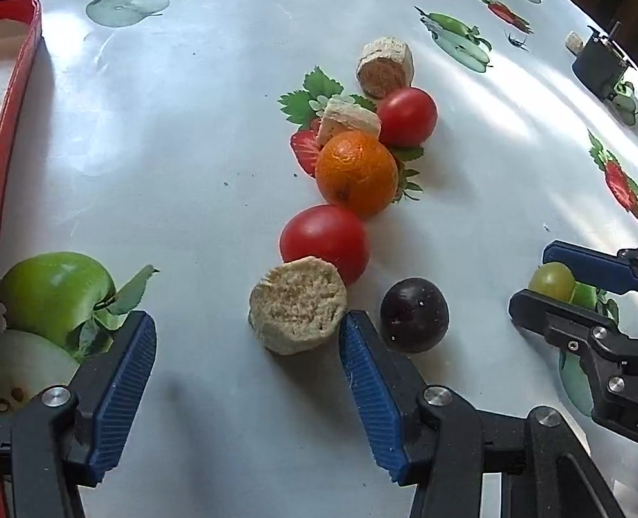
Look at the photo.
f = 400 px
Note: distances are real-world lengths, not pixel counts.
### Measure the spot at pixel (76, 196) to the spot at pixel (268, 467), straight line.
I get 133mm.

### How far does the spot at pixel (361, 113) sit from the spot at pixel (477, 78)?
Somewhere around 158mm.

### Measured from the camera, is the spot at pixel (540, 307) farther than the spot at pixel (477, 78)? Answer yes or no.
No.

### Estimate the true distance between the spot at pixel (446, 145) and the spot at pixel (540, 307).
I get 109mm.

### Please compare the spot at pixel (58, 381) and the spot at pixel (76, 196) and say which is nearer to the camera.
Looks like the spot at pixel (58, 381).

### Find which of the spot at pixel (361, 113) and the spot at pixel (446, 145) lies farther from the camera.
The spot at pixel (446, 145), it's more distant.

